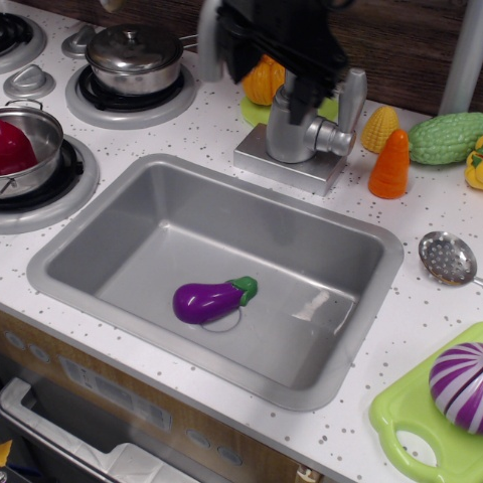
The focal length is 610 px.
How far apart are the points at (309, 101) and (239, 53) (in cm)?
6.5
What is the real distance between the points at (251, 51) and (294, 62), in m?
0.054
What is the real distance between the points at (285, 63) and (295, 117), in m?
0.036
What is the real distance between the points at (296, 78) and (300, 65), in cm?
1.1
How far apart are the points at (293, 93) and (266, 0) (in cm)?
6.1
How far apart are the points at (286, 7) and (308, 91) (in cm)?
5.3
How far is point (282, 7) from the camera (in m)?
0.336
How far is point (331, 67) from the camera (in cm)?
35.1
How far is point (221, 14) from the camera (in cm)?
38.9
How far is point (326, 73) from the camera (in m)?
0.370
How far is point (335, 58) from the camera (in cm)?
35.2
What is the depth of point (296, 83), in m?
0.372
